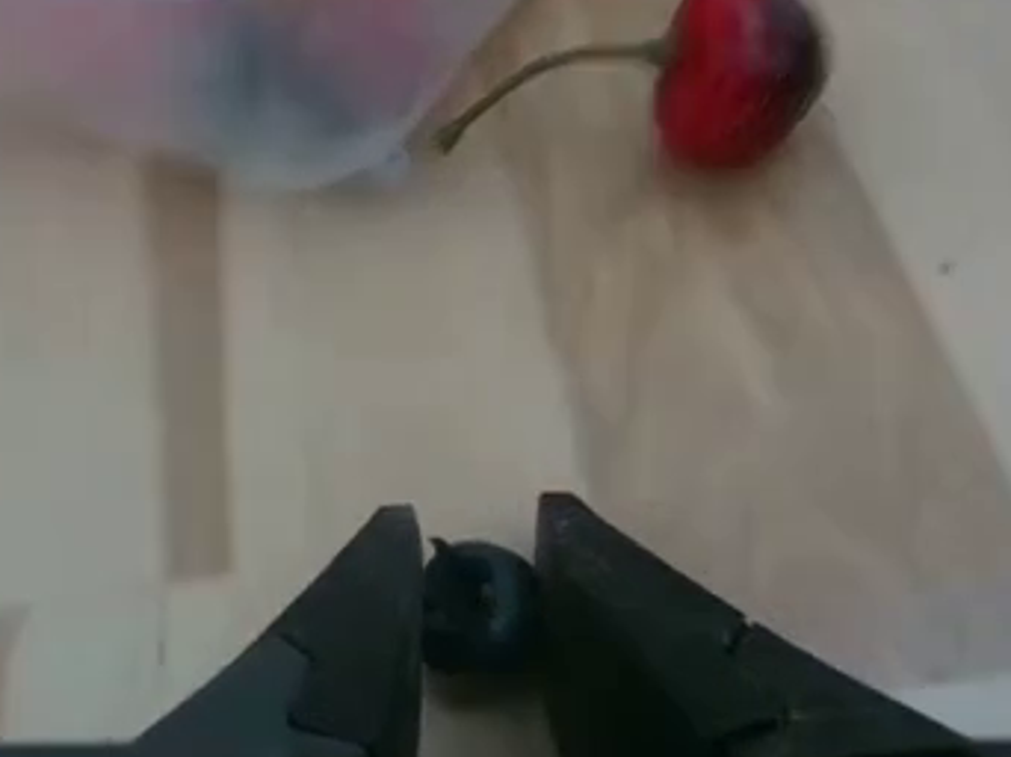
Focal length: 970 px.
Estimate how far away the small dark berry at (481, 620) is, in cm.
8.8
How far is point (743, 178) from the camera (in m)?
0.113
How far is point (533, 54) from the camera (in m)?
0.129
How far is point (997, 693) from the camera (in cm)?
8.0
